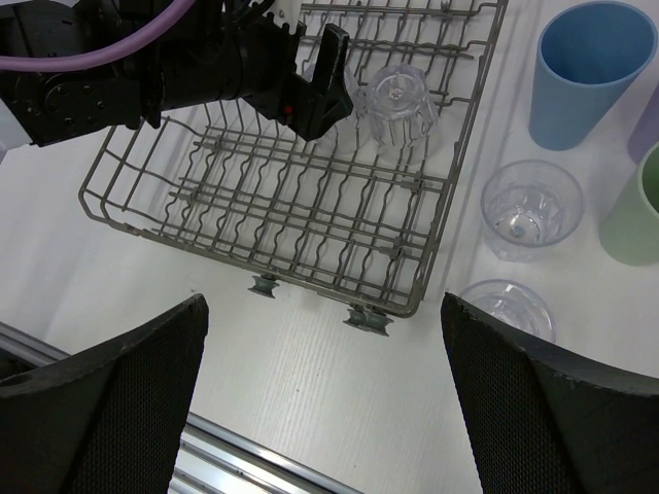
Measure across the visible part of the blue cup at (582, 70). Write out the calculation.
Real span: about 8.5 cm
Edges: (541, 35), (616, 100)
Apparent span = sqrt((616 - 541)^2 + (100 - 35)^2) = 99 px
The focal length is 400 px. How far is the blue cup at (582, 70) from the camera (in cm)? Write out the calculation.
Depth = focal length * real span / apparent span = 400 * 8.5 / 99 = 34.3 cm
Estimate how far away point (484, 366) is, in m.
0.108
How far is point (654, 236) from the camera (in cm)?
30.9
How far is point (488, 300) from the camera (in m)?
0.419
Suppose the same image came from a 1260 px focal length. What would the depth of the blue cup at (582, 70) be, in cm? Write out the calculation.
Depth = focal length * real span / apparent span = 1260 * 8.5 / 99 = 108.2 cm
